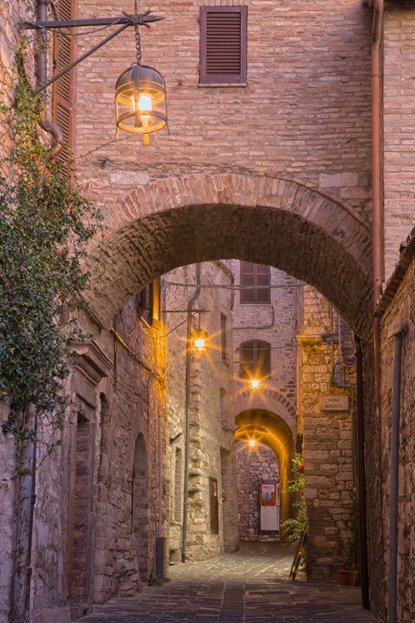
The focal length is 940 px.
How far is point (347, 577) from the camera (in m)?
13.875
